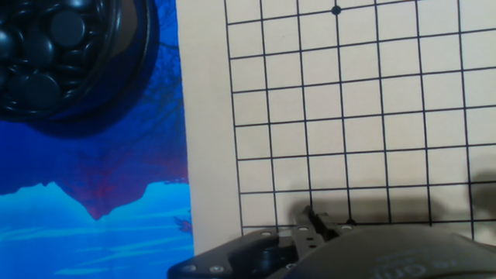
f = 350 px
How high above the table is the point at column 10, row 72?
3.7 centimeters.

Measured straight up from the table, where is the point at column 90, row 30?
4.4 centimeters.

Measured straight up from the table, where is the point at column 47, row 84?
4.6 centimeters.

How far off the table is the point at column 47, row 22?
4.4 centimeters.

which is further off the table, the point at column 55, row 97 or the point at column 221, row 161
The point at column 55, row 97.

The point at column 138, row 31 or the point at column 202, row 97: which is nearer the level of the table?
The point at column 202, row 97.

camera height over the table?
23.1 centimeters.

